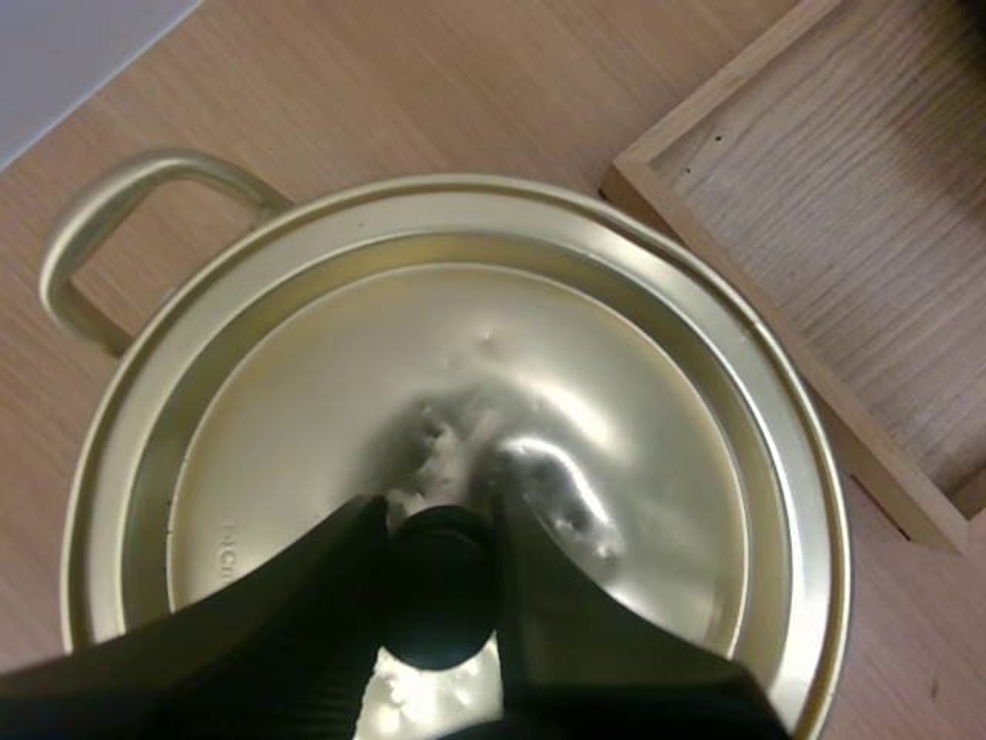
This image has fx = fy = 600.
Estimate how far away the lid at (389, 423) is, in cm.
13.4
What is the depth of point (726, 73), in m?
0.188
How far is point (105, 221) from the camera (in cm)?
12.2
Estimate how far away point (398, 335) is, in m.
0.141
